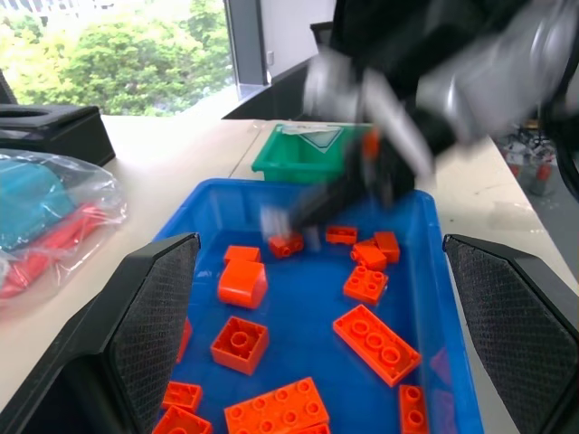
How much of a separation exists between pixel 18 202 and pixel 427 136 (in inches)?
14.81

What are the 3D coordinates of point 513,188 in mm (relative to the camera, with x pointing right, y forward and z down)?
(271, 434, -37)

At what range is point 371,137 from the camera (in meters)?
0.211

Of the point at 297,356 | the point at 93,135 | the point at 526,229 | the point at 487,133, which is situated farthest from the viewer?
the point at 93,135

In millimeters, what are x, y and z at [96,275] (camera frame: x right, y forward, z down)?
(-196, 357, 57)

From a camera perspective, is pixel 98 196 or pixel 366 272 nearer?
pixel 366 272

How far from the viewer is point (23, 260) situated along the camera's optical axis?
0.319 meters

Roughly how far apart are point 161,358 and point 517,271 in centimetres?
7.4

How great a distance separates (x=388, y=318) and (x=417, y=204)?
10.9 centimetres

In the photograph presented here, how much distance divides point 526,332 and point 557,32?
19.1cm

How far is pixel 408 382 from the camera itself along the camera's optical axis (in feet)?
0.751

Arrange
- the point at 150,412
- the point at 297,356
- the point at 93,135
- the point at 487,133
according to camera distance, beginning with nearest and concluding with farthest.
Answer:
the point at 150,412 → the point at 487,133 → the point at 297,356 → the point at 93,135

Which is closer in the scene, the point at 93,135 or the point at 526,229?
the point at 526,229

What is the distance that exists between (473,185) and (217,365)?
1.172ft

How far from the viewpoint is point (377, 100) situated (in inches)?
8.00

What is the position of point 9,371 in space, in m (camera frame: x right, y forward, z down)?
(-0.216, 0.271, 0.117)

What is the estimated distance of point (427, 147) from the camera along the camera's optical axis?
0.205 meters

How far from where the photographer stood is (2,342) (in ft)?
0.962

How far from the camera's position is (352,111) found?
8.42 inches

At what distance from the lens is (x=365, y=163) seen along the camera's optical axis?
21.8 centimetres

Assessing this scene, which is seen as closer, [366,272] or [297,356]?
[297,356]

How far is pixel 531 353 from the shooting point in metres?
0.066

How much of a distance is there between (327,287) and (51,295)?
0.258 m
